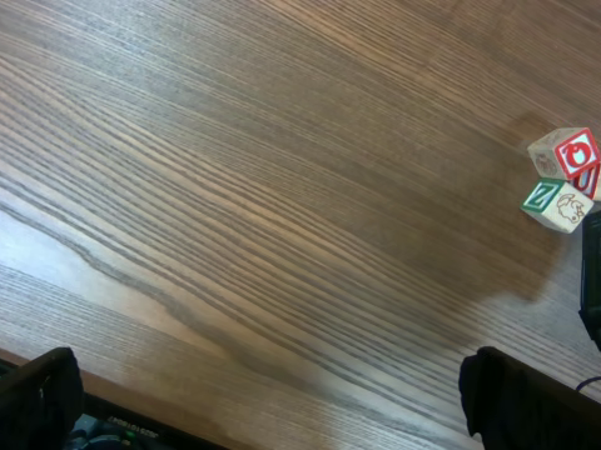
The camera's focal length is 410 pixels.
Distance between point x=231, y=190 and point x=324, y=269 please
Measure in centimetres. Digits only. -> 10.2
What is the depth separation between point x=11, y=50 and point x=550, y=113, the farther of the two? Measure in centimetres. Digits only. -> 5.0
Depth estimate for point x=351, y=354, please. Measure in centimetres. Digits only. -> 36.2
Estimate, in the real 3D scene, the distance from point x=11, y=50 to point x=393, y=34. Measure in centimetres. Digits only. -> 28.5
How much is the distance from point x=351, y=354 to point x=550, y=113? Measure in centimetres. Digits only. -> 25.9
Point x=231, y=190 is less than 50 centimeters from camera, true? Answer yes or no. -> Yes.
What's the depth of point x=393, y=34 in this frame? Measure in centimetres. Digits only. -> 31.2
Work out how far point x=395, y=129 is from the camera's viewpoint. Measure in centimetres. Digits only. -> 32.6
